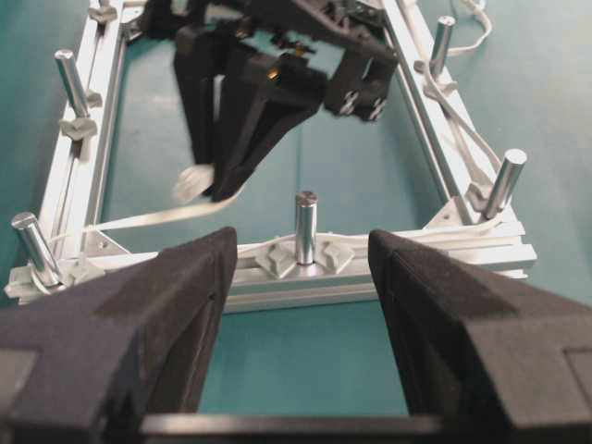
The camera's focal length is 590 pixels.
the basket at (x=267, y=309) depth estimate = Not in the image.
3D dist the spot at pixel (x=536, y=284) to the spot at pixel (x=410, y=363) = 278 millimeters.
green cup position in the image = Can't see any green cup.
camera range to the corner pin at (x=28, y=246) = 311 millimeters.
